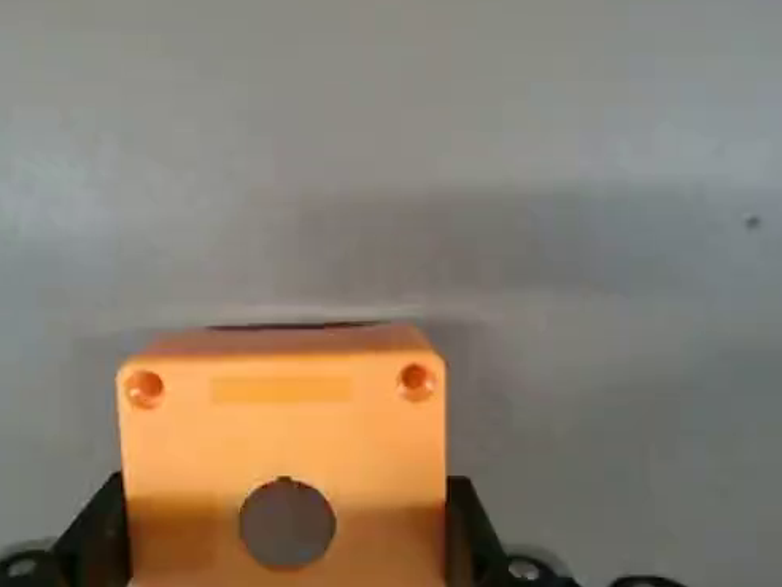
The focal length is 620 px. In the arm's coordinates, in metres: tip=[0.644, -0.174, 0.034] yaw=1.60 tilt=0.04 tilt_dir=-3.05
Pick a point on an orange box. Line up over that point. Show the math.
Orange box: pixel (286, 444)
Spot straight below the gripper: (294, 493)
Gap right in the image ≈ 0.000 m
Gap up in the image ≈ 0.021 m
Image right, in the arm's axes = (cos(yaw), sin(yaw)) = (cos(1.60), sin(1.60)) = (-0.029, 1.000)
Image up, in the arm's axes = (-sin(yaw), cos(yaw)) = (-1.000, -0.029)
Move = gap right · image right + gap up · image up = 0.000 · (-0.029, 1.000) + 0.021 · (-1.000, -0.029) = (-0.021, -0.001) m
New position = tip + move = (0.644, -0.174) + (-0.021, -0.001) = (0.623, -0.175) m
Length of the move = √((-0.021)² + (-0.001)²) = 0.021 m
Lined up already (within 0.02 m)? 0.021 ≥ 0.02, so no
